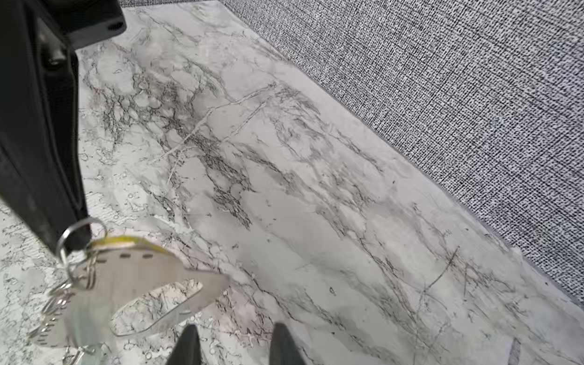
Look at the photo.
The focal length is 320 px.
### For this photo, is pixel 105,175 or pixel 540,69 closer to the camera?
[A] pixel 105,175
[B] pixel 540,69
A

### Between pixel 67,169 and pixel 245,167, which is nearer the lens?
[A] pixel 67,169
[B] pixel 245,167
A

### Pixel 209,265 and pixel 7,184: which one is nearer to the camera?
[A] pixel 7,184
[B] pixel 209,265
A

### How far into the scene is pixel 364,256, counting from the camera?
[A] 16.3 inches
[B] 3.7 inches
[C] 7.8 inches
A

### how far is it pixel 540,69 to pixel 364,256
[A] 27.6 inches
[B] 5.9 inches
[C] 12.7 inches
C

